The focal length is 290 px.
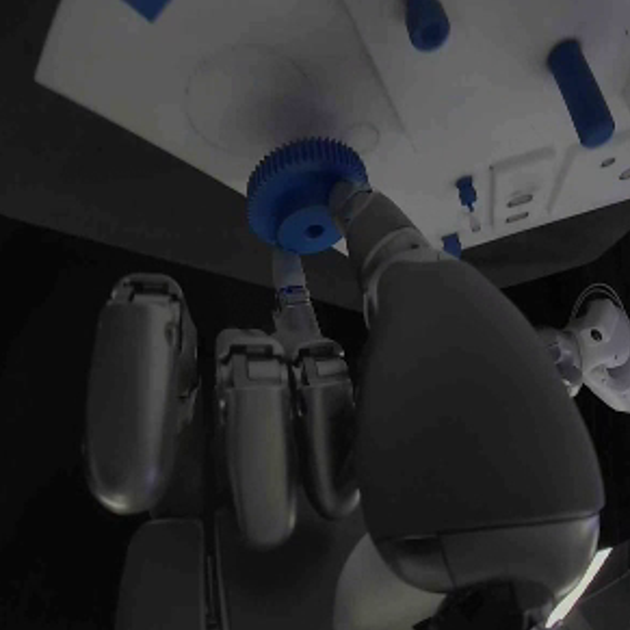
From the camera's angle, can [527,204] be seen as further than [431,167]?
Yes

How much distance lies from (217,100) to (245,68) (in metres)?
0.021

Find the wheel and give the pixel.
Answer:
(302, 189)

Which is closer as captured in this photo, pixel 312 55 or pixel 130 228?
pixel 312 55

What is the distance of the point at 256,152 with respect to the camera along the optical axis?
15.2cm

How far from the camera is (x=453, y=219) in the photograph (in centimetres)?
25.4

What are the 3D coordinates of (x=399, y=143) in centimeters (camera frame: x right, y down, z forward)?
(4.8, -8.1, 15.4)

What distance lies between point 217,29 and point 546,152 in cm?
21.1

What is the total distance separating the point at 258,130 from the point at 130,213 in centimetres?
12.0

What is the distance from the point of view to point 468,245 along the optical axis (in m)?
0.318

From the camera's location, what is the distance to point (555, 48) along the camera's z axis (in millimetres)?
72

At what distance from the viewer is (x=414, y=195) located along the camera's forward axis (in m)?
0.210

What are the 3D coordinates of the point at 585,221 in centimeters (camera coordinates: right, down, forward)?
(36.4, -10.1, 27.4)

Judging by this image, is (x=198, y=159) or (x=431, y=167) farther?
(x=431, y=167)

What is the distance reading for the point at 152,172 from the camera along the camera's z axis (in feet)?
0.520

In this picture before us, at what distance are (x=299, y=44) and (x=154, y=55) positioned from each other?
0.059 metres

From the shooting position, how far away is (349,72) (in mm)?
110

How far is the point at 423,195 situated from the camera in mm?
211
